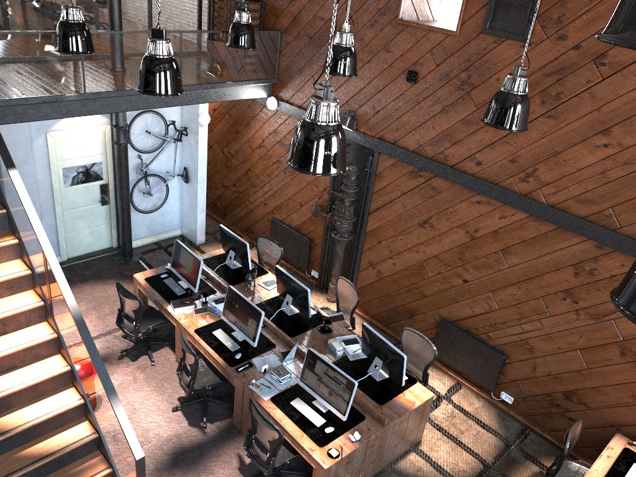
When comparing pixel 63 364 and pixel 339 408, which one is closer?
pixel 63 364

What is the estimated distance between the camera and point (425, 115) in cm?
713

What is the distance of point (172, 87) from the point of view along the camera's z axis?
16.8 feet

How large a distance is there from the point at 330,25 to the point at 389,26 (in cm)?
109

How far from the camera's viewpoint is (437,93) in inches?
272

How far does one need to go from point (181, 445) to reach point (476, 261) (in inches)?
166

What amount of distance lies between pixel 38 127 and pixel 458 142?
6.04 m

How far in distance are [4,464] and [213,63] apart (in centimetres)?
569

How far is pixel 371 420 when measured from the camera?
19.5 feet

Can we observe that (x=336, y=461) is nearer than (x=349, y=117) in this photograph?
Yes

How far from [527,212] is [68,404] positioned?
5269 mm

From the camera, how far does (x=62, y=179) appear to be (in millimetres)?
8733

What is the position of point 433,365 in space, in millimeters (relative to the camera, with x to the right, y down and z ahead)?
(1679, 1851, 8026)

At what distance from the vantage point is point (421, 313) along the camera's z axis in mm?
8036

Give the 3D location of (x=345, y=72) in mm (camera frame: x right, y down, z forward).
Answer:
(320, -1959, 6520)

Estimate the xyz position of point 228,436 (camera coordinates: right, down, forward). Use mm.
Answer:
(-1043, 2316, 6448)

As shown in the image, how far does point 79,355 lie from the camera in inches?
198

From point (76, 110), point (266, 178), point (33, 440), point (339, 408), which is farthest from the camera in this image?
point (266, 178)

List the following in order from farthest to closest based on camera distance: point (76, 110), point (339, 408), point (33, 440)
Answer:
point (76, 110), point (339, 408), point (33, 440)

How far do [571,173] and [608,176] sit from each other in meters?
0.39

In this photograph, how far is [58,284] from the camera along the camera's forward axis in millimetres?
4835

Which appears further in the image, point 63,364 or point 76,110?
point 76,110

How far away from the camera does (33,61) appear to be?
6349 millimetres
